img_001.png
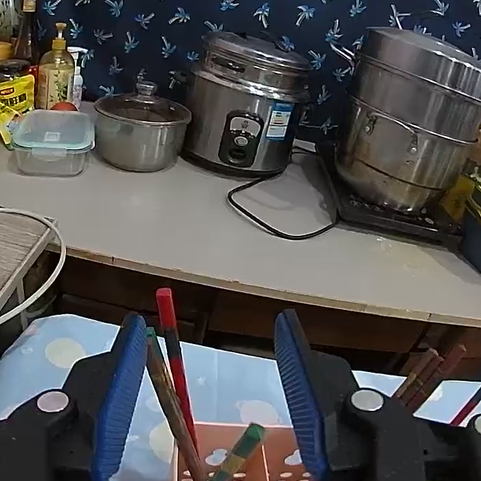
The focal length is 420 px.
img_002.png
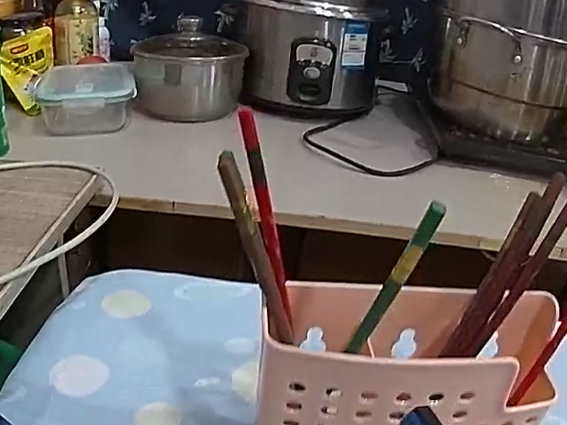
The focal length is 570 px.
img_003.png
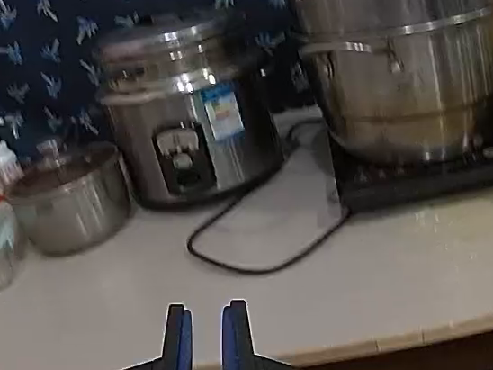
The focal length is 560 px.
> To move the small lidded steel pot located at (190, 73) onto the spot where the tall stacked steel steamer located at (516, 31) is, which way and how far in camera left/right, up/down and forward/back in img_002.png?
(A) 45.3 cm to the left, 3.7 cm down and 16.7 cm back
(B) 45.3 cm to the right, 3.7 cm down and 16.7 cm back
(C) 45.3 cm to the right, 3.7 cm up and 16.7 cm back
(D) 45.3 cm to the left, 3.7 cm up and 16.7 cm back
(C) 45.3 cm to the right, 3.7 cm up and 16.7 cm back
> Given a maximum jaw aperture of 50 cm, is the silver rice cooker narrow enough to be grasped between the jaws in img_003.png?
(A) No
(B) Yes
(B) Yes
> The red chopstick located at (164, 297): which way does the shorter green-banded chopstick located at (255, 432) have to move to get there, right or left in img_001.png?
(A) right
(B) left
(B) left
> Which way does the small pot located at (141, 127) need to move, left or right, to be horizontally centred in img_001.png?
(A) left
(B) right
(B) right
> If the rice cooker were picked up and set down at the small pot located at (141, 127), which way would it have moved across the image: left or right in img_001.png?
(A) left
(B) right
(A) left
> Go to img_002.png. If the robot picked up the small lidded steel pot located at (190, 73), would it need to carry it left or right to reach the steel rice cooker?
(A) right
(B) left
(A) right
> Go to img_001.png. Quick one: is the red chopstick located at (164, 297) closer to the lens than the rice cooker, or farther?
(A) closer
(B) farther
(A) closer
